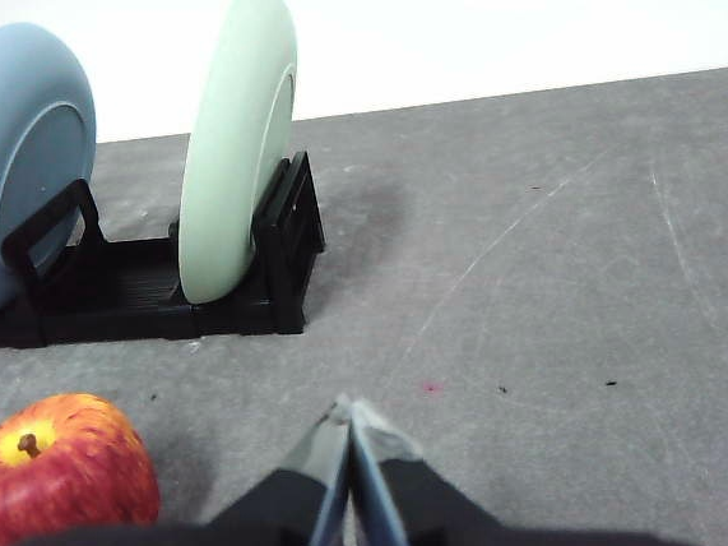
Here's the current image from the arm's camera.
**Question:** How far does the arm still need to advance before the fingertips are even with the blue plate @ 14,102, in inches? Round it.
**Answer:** Estimated 9 in.

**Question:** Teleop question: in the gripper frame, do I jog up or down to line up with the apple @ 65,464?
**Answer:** Move down.

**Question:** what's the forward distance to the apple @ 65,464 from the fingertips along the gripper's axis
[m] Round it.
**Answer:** 0.06 m forward.

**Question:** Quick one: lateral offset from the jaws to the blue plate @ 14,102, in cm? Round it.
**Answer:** Approximately 19 cm to the left.

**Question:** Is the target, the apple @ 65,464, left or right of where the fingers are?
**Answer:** Going by the photo, left.

